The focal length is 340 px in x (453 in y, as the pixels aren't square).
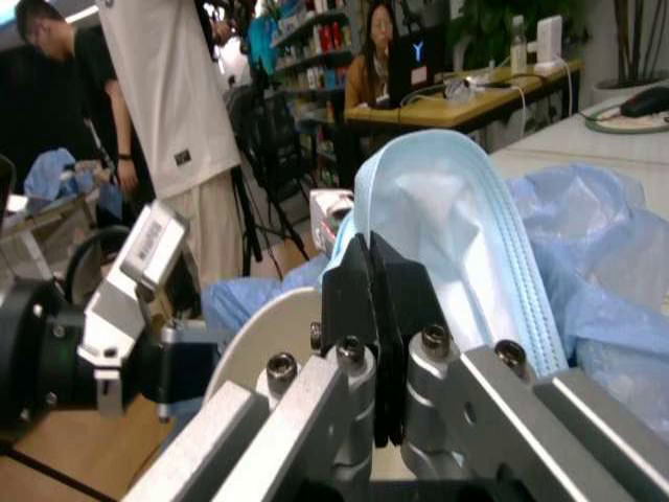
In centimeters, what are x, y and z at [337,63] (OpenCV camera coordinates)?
(5.0, -129.5, 306.7)

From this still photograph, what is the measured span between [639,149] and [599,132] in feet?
0.412

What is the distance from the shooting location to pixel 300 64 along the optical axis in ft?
11.984

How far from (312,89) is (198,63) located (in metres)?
2.553

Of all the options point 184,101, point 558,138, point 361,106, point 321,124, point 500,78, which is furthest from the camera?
point 321,124

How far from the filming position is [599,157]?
0.666 metres

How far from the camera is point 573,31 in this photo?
8.198ft

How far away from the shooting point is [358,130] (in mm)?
2112

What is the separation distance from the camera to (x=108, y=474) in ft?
4.800

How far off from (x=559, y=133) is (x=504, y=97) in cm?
65.5

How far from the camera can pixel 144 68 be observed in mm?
1050

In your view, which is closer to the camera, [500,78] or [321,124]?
[500,78]

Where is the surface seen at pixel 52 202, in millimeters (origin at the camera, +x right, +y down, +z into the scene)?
(-2040, -283, 2457)

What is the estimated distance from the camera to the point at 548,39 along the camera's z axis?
5.001ft

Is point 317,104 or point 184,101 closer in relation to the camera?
point 184,101

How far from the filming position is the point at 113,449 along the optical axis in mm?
1565

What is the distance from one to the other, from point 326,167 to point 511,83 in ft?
6.877

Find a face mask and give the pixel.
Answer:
(460, 252)
